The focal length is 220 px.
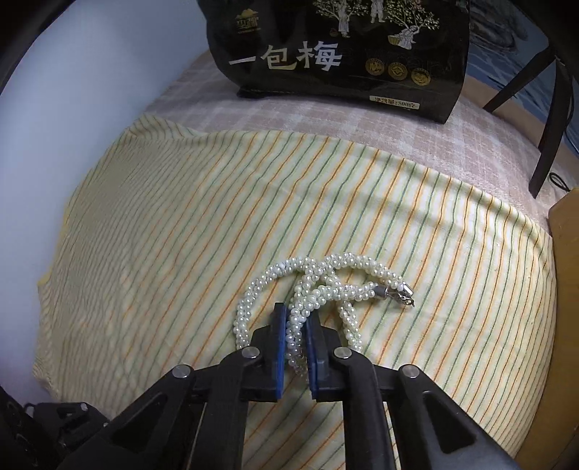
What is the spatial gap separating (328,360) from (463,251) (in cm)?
9.6

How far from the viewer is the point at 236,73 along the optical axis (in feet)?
0.532

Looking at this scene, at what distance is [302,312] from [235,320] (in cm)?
3.7

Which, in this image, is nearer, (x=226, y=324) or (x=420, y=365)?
(x=420, y=365)

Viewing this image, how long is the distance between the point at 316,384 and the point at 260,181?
0.117 metres

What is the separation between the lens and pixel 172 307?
0.391ft

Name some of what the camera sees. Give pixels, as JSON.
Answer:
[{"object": "thick white twisted pearl bracelet", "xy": [325, 282]}]

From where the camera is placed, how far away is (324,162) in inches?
5.19

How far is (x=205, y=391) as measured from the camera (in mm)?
59

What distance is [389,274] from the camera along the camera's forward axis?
100 mm

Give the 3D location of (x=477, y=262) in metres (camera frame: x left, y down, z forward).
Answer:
(-0.106, 0.007, 0.094)

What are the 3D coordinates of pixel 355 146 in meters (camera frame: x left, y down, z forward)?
(-0.043, -0.070, 0.133)

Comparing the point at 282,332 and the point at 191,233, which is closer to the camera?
the point at 282,332

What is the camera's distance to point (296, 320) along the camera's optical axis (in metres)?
0.097

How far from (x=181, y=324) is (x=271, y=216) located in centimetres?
8.4

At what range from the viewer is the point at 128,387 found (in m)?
0.105

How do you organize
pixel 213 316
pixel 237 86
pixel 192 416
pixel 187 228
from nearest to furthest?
pixel 192 416
pixel 213 316
pixel 187 228
pixel 237 86

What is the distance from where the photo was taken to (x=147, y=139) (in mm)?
188
